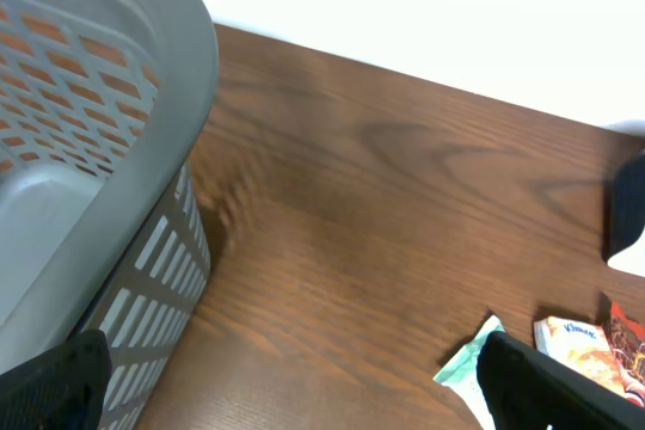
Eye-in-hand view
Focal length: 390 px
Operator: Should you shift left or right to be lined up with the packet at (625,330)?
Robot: Right
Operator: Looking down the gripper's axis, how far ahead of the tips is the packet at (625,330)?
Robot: ~0.197m
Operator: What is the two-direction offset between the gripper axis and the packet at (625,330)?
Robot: Right: 0.302m, down: 0.174m
